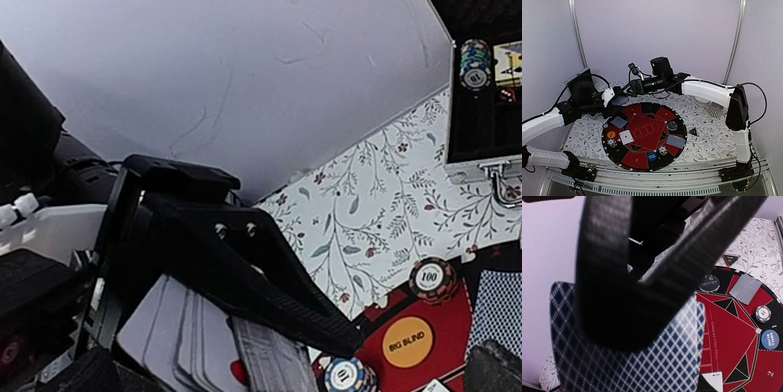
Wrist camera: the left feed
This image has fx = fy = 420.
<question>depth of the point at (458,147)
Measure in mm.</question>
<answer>Depth: 399 mm.</answer>
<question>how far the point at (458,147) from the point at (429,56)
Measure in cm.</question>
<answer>Just about 20.3 cm.</answer>
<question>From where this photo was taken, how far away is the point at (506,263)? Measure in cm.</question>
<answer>32.6 cm or so.</answer>
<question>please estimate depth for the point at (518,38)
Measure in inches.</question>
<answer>About 16.4 in from the camera.</answer>
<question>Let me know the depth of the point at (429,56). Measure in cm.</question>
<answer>Looks like 53.4 cm.</answer>
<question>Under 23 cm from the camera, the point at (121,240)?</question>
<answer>yep</answer>
